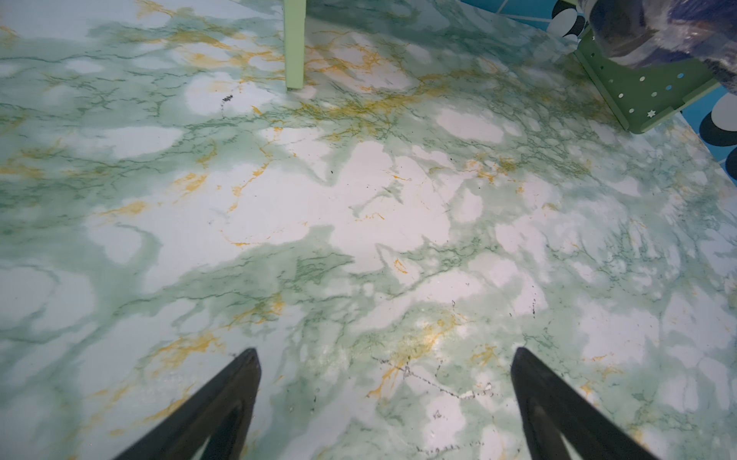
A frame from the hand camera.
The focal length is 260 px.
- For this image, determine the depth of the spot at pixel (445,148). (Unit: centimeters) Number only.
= 25.3
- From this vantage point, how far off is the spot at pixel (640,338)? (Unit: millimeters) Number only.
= 231
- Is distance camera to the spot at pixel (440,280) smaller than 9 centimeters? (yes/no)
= no
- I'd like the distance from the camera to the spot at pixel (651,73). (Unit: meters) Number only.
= 0.374
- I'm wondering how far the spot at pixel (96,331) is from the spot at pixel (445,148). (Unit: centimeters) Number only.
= 26.2
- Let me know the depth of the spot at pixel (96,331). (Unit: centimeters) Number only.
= 12.3
